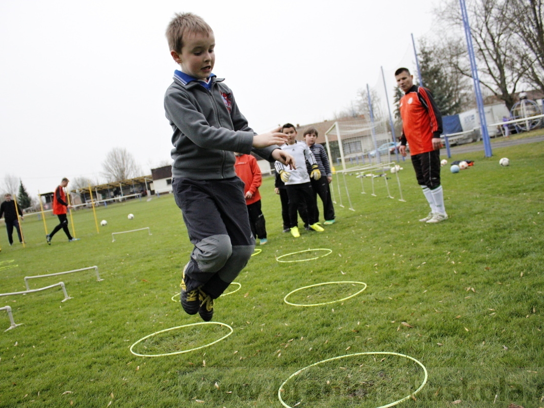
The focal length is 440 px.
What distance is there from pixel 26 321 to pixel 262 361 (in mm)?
3724

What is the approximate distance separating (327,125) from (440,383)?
53.5m

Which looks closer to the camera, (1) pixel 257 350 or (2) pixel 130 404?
(2) pixel 130 404

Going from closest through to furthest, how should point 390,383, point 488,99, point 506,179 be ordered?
1. point 390,383
2. point 506,179
3. point 488,99

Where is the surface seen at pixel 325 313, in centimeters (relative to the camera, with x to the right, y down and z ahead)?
(50, 103, 410)

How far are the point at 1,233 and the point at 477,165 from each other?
3554cm

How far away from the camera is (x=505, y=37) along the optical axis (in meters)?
31.3

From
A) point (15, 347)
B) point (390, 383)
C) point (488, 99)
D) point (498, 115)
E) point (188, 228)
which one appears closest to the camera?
point (390, 383)

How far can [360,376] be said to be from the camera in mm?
2854

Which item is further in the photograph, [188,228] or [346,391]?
[188,228]

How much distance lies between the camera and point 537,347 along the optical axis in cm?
276

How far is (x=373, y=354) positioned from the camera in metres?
3.12

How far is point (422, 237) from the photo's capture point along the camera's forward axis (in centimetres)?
668

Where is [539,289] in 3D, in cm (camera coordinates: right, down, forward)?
(222, 71, 366)

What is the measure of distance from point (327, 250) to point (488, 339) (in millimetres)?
4136

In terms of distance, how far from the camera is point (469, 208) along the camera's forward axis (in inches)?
326

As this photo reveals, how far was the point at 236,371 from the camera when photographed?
10.5 feet

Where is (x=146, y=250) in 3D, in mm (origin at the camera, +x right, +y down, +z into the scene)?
(-3156, 1156, 10854)

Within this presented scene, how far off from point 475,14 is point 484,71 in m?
4.71

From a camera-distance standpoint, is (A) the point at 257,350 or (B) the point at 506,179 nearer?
(A) the point at 257,350

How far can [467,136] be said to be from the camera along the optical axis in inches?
1455

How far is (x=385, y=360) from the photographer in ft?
9.86

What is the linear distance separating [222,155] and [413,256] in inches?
133
